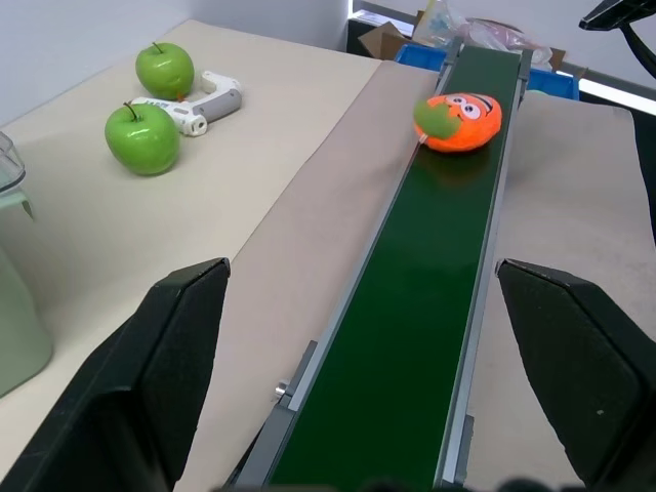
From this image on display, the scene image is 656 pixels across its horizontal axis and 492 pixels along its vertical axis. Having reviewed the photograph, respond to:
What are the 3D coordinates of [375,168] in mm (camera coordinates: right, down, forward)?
(56, -93, 473)

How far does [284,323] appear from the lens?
33.3 cm

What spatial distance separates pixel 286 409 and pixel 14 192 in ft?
0.64

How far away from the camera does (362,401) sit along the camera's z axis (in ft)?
0.73

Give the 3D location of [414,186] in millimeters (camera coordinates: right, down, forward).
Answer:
(75, -53, 347)

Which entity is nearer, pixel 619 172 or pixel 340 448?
pixel 340 448

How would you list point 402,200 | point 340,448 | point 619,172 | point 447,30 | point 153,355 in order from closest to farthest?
point 153,355 → point 340,448 → point 402,200 → point 619,172 → point 447,30

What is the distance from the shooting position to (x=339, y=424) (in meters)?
0.21

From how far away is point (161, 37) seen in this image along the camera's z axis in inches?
27.33

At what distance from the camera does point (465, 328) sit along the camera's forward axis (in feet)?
0.83

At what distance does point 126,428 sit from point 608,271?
43.5cm

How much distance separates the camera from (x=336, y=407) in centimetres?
22.1

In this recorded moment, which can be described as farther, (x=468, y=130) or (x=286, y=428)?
(x=468, y=130)

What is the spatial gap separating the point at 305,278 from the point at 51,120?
0.43 meters

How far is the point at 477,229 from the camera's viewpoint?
0.31 metres

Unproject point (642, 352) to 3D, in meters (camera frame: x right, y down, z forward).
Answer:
(0.049, 0.016, 0.062)

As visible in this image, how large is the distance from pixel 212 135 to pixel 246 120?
0.05 metres

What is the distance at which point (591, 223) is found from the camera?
42.0 centimetres

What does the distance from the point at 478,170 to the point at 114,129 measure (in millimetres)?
361

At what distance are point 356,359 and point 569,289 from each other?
177 mm

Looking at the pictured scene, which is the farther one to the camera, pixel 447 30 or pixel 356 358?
pixel 447 30

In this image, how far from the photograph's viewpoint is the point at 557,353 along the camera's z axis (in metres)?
0.08

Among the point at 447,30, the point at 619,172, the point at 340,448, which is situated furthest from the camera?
the point at 447,30
